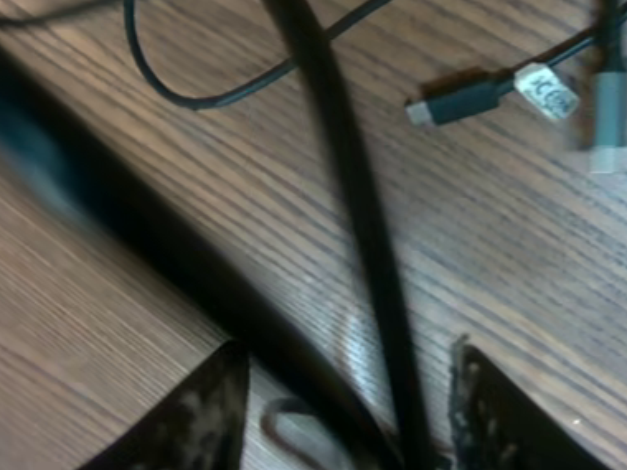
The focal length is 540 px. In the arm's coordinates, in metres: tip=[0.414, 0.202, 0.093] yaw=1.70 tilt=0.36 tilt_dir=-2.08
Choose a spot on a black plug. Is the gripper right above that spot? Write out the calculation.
Black plug: at (464, 103)
Going straight down, the gripper lands at: (433, 211)
Error right in the image ≈ 0.009 m
Error up in the image ≈ 0.039 m
Image right, in the arm's axes = (cos(yaw), sin(yaw)) = (cos(1.70), sin(1.70)) = (-0.129, 0.992)
Image up, in the arm's axes = (-sin(yaw), cos(yaw)) = (-0.992, -0.129)
Move = error right × image right + error up × image up = 0.009 × (-0.129, 0.992) + 0.039 × (-0.992, -0.129) = (-0.040, 0.004) m
Target = tip + move = (0.414, 0.202) + (-0.040, 0.004) = (0.374, 0.206) m
Distance to move = √((-0.040)² + 0.004²) = 0.040 m
Lined up (within 0.02 m)? 0.040 ≥ 0.02, so no
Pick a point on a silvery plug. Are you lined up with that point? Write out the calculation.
Silvery plug: at (609, 126)
Going straight down, the gripper lands at: (433, 211)
Error right in the image ≈ 0.053 m
Error up in the image ≈ 0.033 m
Image right, in the arm's axes = (cos(yaw), sin(yaw)) = (cos(1.70), sin(1.70)) = (-0.129, 0.992)
Image up, in the arm's axes = (-sin(yaw), cos(yaw)) = (-0.992, -0.129)
Move = error right × image right + error up × image up = 0.053 × (-0.129, 0.992) + 0.033 × (-0.992, -0.129) = (-0.040, 0.048) m
Target = tip + move = (0.414, 0.202) + (-0.040, 0.048) = (0.374, 0.250) m
Distance to move = √((-0.040)² + 0.048²) = 0.062 m
Lined up (within 0.02 m)? 0.062 ≥ 0.02, so no
